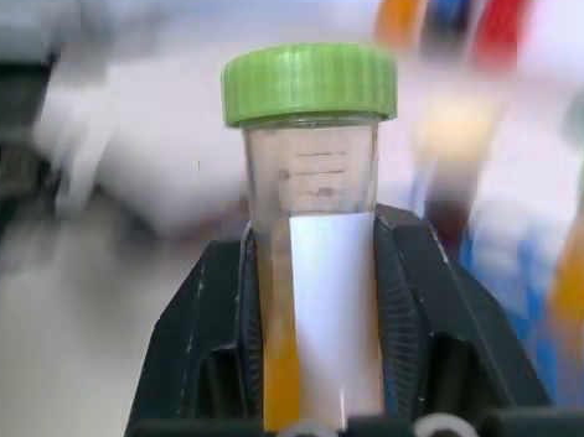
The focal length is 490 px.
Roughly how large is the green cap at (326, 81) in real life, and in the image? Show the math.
Physical span ≈ 3.1 cm
Edges: (221, 88), (396, 78)
Apparent span = sqrt((396 - 221)^2 + (88 - 78)^2) = 175 px
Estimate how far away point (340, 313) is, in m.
0.088
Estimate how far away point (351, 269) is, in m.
0.088
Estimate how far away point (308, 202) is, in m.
0.085
